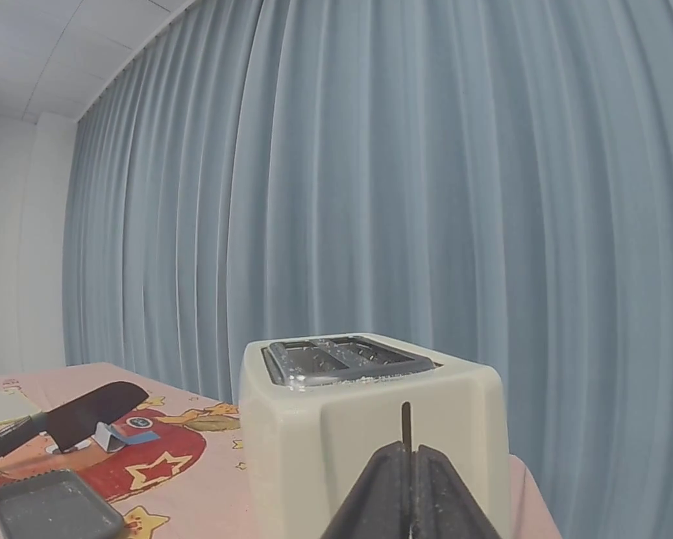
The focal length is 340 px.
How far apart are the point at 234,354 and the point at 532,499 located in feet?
3.850

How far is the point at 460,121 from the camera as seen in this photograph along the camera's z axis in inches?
33.97

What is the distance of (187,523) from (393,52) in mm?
1224

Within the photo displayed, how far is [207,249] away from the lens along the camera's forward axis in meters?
1.445

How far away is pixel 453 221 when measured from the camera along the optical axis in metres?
0.848

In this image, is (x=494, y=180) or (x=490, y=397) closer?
(x=490, y=397)

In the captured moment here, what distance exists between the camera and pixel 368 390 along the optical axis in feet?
0.441

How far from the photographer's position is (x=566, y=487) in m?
0.654

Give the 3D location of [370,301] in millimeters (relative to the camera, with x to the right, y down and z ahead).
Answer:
(94, 91, 950)

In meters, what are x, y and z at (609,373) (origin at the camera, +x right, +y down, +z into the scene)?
(0.626, 0.248, 0.599)

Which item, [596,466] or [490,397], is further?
[596,466]

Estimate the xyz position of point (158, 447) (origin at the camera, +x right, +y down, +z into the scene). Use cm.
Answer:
(-25.0, 23.3, 41.1)

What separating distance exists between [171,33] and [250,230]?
191.0 cm

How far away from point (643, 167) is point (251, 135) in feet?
4.288

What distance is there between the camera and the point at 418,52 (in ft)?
2.903

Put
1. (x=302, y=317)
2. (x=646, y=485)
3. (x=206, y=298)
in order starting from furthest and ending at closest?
(x=206, y=298), (x=302, y=317), (x=646, y=485)

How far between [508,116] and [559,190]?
233 millimetres

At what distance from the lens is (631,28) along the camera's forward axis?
50.2cm

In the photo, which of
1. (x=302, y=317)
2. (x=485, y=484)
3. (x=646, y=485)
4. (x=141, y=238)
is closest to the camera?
(x=485, y=484)

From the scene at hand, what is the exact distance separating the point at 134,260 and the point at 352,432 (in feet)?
7.300

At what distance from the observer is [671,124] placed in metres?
0.486

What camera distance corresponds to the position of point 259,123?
51.28 inches

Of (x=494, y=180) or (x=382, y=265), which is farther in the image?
(x=382, y=265)
